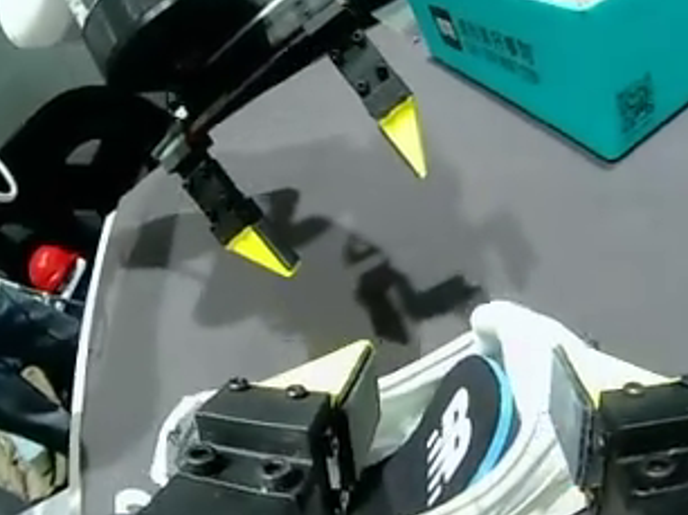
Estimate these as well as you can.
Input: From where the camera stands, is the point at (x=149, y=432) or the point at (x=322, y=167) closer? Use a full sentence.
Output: Of the point at (x=149, y=432) and the point at (x=322, y=167), the shallower in depth is the point at (x=149, y=432).
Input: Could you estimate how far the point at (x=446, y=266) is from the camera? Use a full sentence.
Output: The estimated depth of the point at (x=446, y=266) from the camera is 36.4 centimetres.
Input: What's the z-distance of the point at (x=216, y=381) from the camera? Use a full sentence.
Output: From the viewpoint of this photo, the point at (x=216, y=381) is 41.7 centimetres away.
